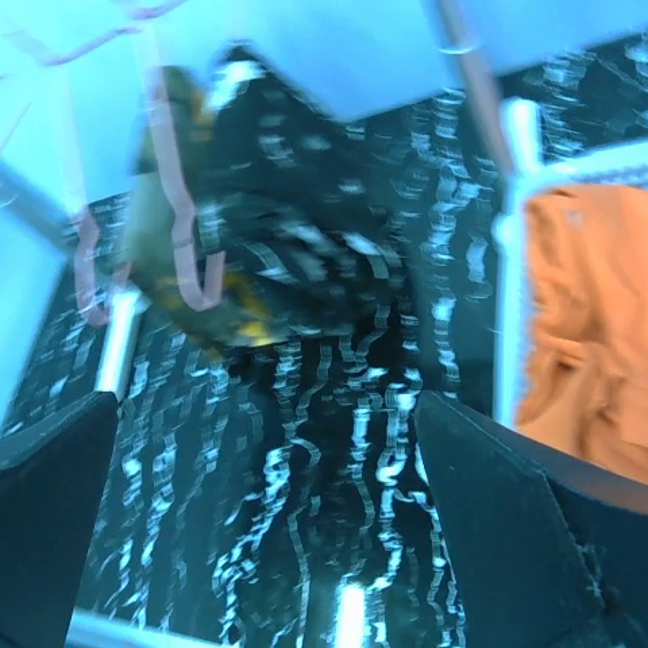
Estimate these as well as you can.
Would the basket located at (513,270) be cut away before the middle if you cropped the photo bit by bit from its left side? no
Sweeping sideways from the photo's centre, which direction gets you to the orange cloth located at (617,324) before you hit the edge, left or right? right
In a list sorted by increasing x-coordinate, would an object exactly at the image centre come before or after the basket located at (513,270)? before
